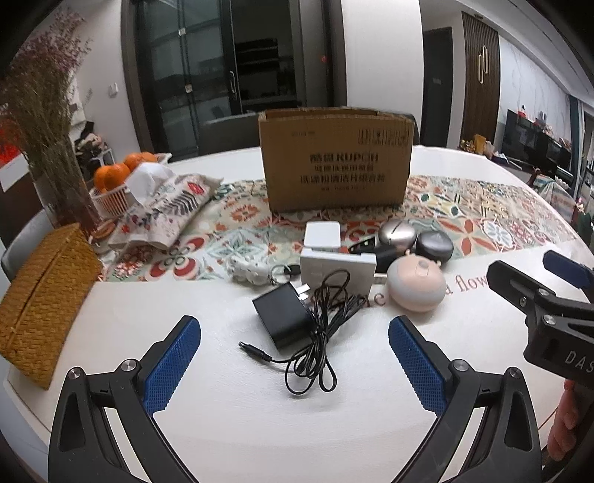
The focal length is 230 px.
point (152,241) depth (from camera) = 10.8 inches
closest between point (121,154) and point (208,380) = Point (208,380)
closer: point (389,247) or point (290,298) = Point (290,298)
range to point (200,189) = 15.0 inches
3D distance between point (121,154) and point (290,298) = 77.9 inches
sensor-to-point (166,164) distance = 19.8 inches
